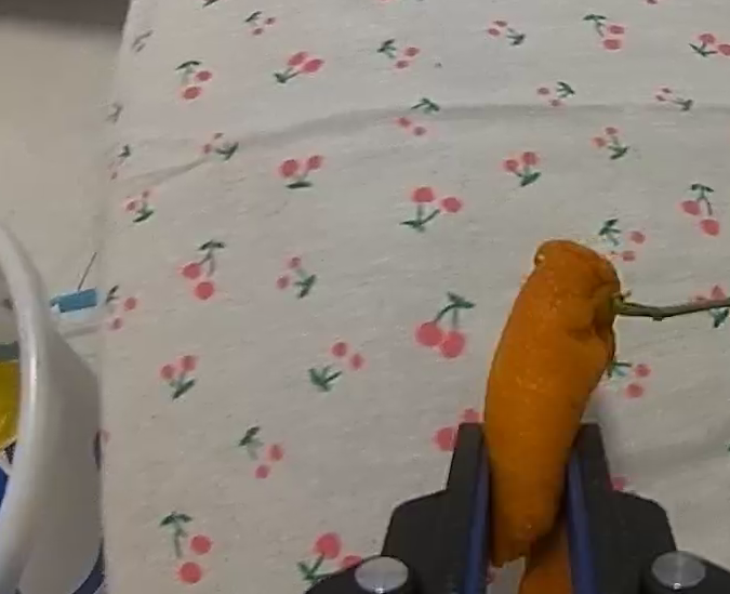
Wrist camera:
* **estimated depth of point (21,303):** 20.9 cm
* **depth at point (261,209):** 19.7 cm
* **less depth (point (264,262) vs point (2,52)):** point (264,262)
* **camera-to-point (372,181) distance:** 19.3 cm
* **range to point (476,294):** 17.4 cm
